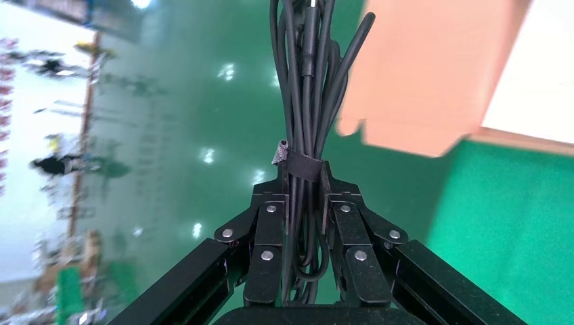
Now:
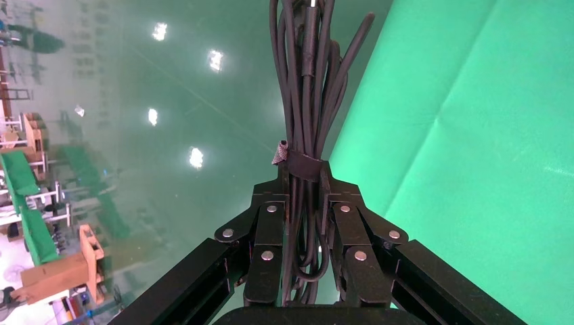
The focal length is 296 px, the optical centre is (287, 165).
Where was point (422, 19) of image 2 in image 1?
[468, 200]
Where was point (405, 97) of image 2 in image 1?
[465, 260]
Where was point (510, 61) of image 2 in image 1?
[555, 239]
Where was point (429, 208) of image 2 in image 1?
out of view
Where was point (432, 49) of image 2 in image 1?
[482, 223]
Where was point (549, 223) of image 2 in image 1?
out of view
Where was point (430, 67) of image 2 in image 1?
[483, 237]
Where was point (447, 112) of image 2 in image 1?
[509, 277]
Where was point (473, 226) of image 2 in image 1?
out of view
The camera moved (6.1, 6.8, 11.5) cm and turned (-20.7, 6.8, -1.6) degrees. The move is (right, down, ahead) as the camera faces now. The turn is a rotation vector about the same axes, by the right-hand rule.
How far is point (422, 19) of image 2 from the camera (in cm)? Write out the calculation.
Same point in image 1: (468, 200)
Lens distortion: small
Without the rotation = (468, 200) rotated by (20.7, -6.8, 1.6) degrees = (426, 97)
Shift in y = 97 - 19 = 78 px
Pixels from centre = 97 - 165 = -68 px
Depth = (focal length · move down - pixels from centre · move ahead) / shift = (296 · 6.8 - (-68) · 11.5) / 78 = (2012.8 - (-782)) / 78 = 2794.8 / 78 = 35.8 cm
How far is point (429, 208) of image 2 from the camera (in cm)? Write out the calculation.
Same point in image 1: out of view, so can't triangulate
Depth by eye ≈ 39.0 cm
